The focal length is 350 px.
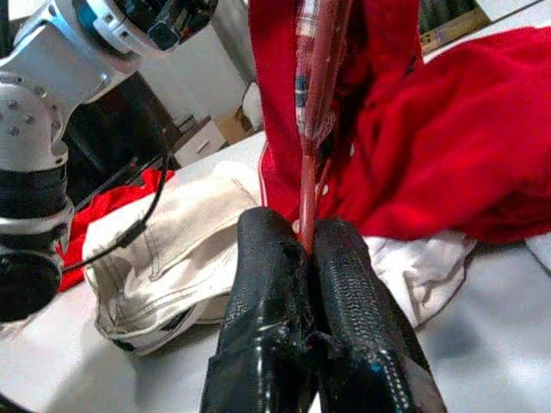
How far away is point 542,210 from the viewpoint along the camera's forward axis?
203mm

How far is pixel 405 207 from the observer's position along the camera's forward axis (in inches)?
9.42

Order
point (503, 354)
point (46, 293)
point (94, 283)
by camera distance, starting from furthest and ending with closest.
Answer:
point (94, 283) > point (46, 293) > point (503, 354)

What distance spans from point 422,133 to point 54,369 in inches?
19.50

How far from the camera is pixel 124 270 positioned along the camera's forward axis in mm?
370

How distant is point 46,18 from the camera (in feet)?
0.731

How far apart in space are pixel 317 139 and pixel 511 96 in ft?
0.495

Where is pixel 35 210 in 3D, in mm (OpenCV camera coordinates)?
(-187, 3, 272)

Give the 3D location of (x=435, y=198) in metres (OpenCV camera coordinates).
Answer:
(0.105, -0.005, 0.223)

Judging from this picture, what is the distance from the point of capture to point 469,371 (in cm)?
18.3

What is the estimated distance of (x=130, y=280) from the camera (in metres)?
0.361

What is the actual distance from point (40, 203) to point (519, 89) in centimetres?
33.2

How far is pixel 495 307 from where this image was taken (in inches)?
7.92

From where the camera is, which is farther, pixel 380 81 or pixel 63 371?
pixel 63 371

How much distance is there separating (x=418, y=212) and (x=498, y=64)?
0.097 meters

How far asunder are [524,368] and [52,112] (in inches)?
13.05

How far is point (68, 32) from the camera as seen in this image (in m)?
0.223

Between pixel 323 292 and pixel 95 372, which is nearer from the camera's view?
pixel 323 292

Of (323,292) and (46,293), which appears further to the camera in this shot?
(46,293)

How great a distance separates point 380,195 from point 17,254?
0.284 metres

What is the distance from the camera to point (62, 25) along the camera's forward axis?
0.727 ft

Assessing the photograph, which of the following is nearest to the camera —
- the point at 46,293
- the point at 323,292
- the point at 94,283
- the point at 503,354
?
the point at 323,292

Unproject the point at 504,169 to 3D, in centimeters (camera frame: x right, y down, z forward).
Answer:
(12.6, -2.0, 18.7)
